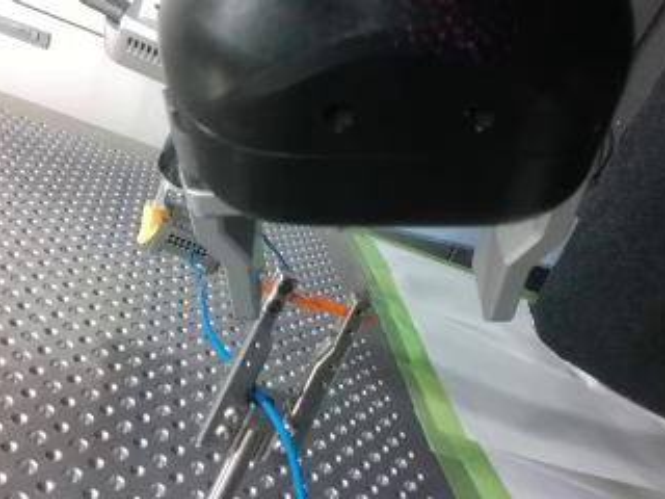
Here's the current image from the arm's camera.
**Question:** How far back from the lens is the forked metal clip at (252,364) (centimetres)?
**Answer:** 18.7 centimetres.

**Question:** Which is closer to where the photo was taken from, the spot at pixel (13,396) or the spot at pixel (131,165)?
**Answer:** The spot at pixel (13,396).

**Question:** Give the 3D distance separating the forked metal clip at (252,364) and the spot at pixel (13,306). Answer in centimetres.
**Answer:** 26.4 centimetres.

